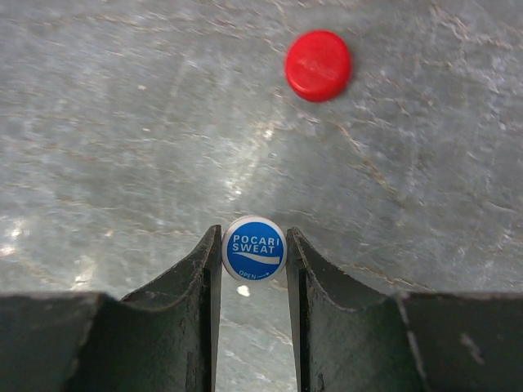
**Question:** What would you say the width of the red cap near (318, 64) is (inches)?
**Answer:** Roughly 1.2 in.

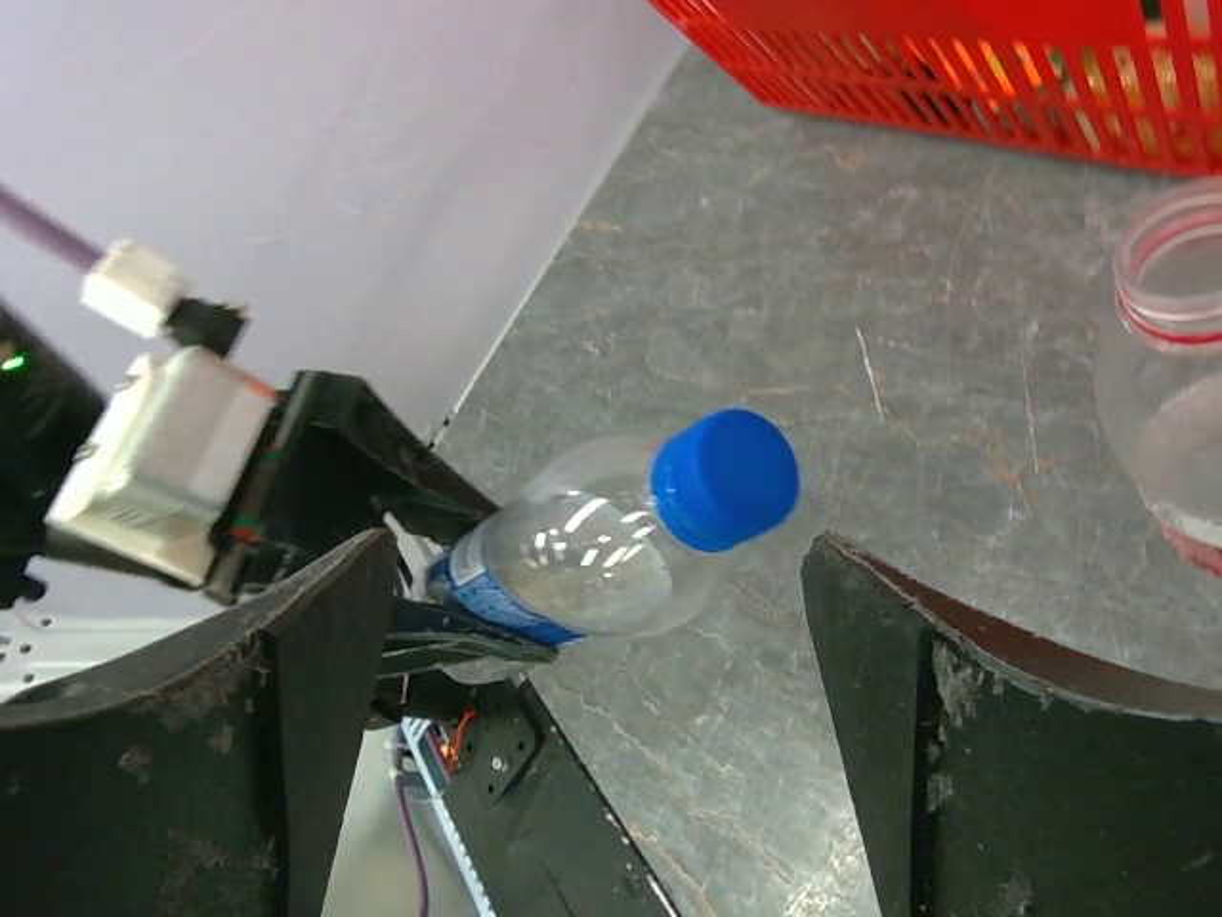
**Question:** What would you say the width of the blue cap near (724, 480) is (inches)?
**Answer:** Roughly 1.3 in.

